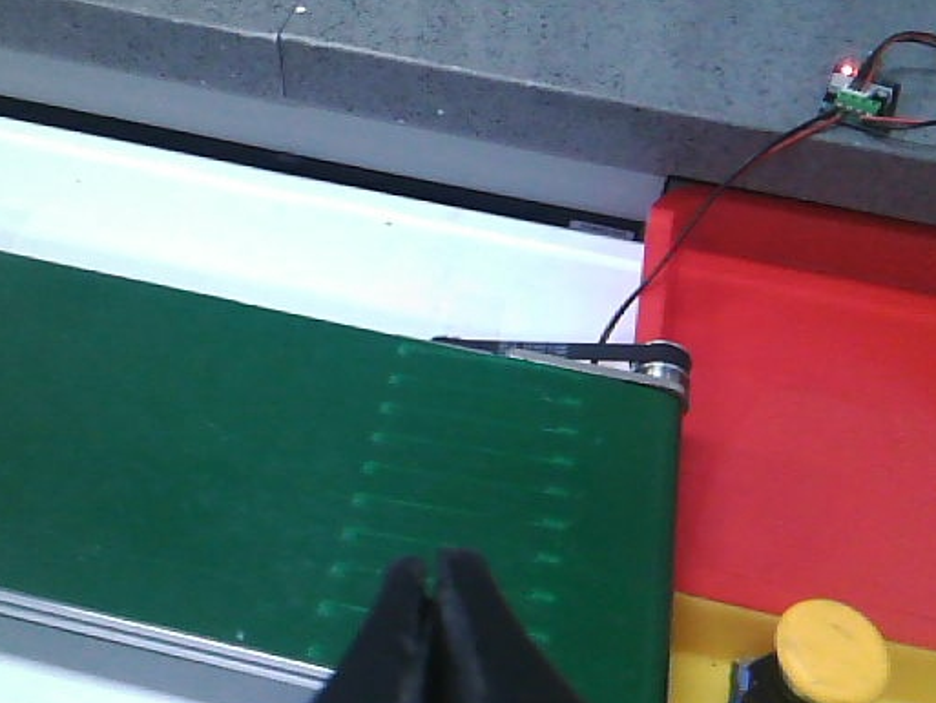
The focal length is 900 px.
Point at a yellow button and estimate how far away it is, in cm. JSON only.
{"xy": [831, 652], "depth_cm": 30.7}
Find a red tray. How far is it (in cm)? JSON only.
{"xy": [847, 461], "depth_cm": 44.5}
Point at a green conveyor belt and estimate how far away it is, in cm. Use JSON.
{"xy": [143, 451], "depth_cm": 34.8}
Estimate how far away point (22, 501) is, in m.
0.332
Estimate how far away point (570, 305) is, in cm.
50.1
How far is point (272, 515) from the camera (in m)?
0.335
